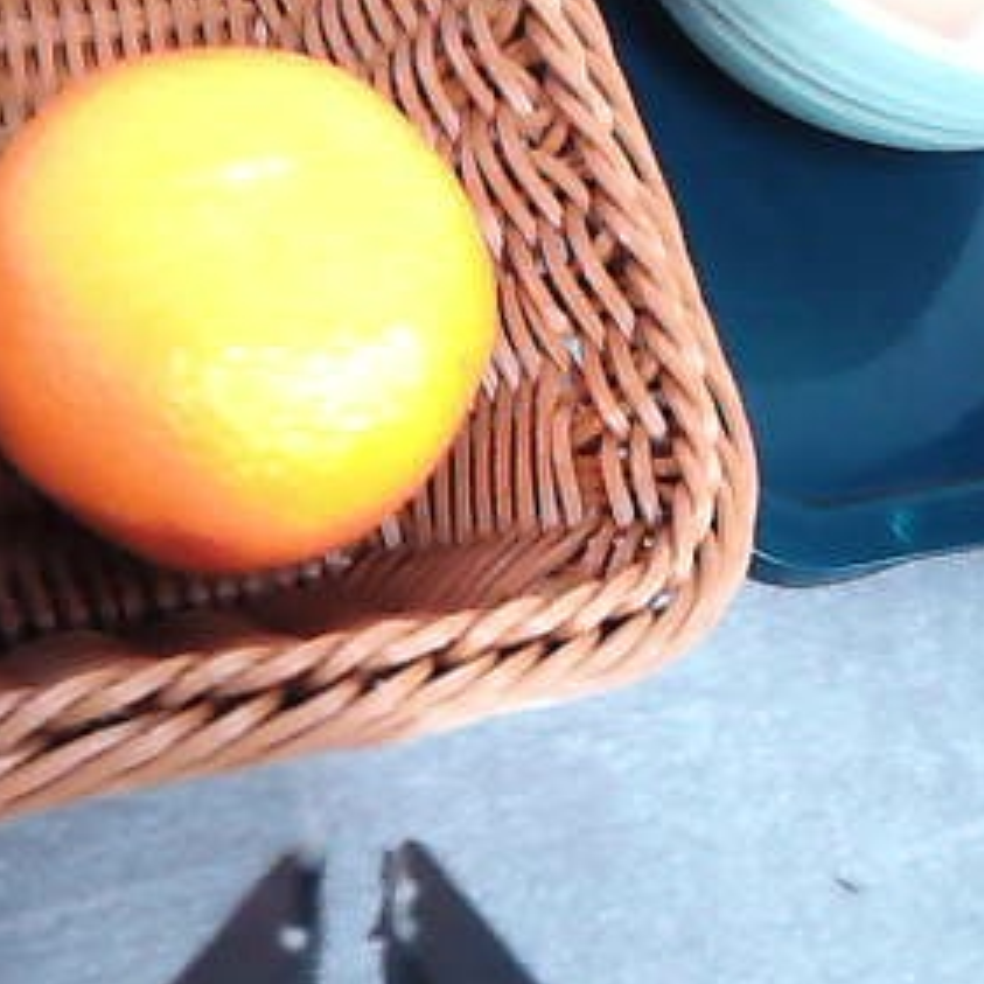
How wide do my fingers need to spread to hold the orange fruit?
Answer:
7.3 centimetres
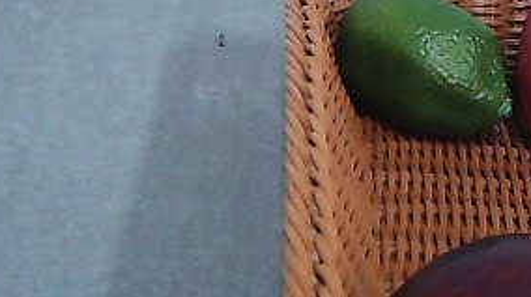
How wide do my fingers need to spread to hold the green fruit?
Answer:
8.1 centimetres
